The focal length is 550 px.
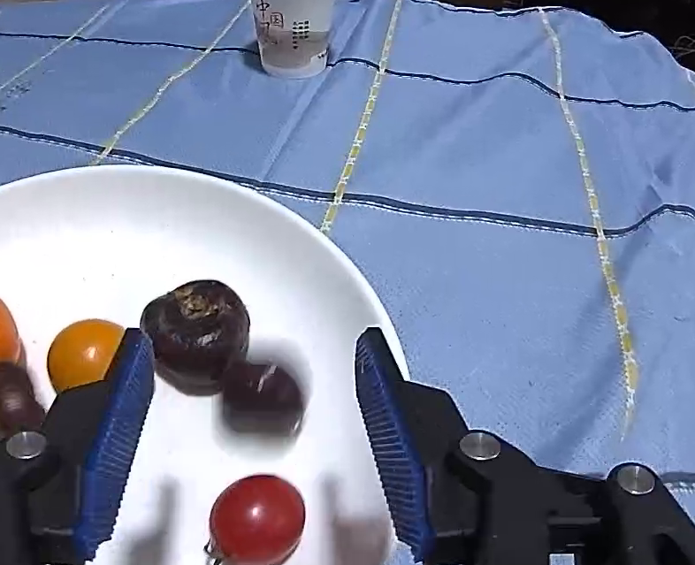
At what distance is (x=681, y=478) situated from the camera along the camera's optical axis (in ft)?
0.642

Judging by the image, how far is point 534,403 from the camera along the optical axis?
0.222 meters

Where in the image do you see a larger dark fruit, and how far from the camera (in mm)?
[195, 333], 200 mm

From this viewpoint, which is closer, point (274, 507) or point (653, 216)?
point (274, 507)

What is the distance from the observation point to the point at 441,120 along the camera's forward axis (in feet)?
1.212

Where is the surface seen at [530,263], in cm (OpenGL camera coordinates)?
(9.8, 0.8, -28.0)

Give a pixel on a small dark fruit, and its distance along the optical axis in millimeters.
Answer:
(264, 395), 180 millimeters

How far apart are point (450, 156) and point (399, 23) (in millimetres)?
211

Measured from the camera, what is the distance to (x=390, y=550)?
148mm

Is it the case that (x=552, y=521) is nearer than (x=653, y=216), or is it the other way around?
(x=552, y=521)

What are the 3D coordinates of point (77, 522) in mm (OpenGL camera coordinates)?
(-36, -35, -65)

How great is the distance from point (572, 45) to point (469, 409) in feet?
1.303

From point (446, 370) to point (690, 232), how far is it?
0.189 m

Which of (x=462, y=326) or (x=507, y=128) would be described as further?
(x=507, y=128)

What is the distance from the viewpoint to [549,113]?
1.259ft

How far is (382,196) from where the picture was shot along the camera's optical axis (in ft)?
1.018

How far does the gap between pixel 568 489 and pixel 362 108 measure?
1.103 ft

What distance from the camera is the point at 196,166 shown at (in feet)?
1.055

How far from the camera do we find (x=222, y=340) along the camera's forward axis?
20.1cm
